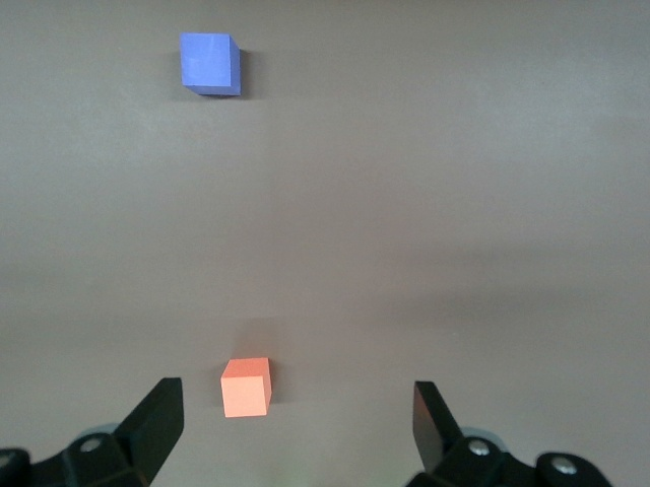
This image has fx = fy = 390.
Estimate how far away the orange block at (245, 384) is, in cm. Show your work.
Actual size ≈ 7.9 cm
Endpoints: (244, 359), (247, 415)
Size in the image = √((247 − 244)² + (415 − 359)²) = 56 px
Distance from the camera = focal length × actual size / size in the image = 390 × 7.9 / 56 = 55.0 cm
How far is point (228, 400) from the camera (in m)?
0.56
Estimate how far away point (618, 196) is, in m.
0.58
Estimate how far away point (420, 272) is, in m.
0.59
